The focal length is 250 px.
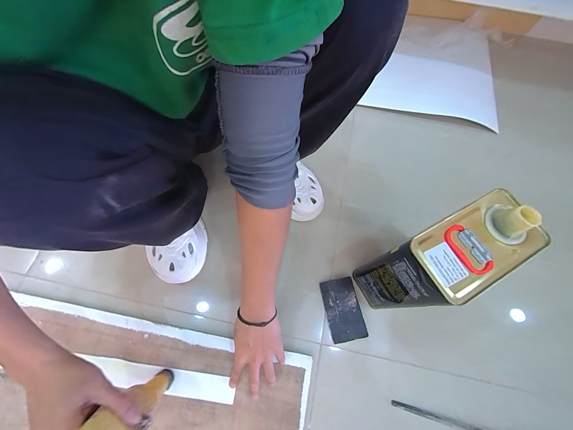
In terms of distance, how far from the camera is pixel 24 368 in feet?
0.92

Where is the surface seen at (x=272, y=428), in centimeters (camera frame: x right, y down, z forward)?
(-2.3, 35.3, 41.6)

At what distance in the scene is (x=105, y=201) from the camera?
189 mm

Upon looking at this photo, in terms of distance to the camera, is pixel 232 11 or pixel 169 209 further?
pixel 169 209

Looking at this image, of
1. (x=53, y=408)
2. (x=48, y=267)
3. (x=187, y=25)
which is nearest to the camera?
(x=187, y=25)

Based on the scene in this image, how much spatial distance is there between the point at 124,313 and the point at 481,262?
0.58 meters

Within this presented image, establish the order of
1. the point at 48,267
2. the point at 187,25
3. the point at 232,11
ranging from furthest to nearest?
1. the point at 48,267
2. the point at 187,25
3. the point at 232,11

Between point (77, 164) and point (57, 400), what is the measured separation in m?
0.28

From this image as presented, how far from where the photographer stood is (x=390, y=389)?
44.9 centimetres

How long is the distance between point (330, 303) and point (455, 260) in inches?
10.12

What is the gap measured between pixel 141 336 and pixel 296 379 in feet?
0.96

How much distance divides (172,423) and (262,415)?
0.489ft

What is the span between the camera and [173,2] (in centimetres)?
16.0

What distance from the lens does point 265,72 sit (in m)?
0.18

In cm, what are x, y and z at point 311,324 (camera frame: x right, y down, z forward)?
(4.8, 21.2, 48.7)

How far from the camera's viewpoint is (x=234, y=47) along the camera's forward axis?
165 millimetres

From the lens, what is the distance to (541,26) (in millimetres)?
775

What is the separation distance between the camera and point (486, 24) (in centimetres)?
75.2

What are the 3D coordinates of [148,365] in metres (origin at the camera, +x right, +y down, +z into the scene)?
(-0.243, 0.265, 0.444)

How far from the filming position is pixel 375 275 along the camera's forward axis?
415mm

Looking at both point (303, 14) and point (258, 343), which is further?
point (258, 343)

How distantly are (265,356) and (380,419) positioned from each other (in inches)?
9.47
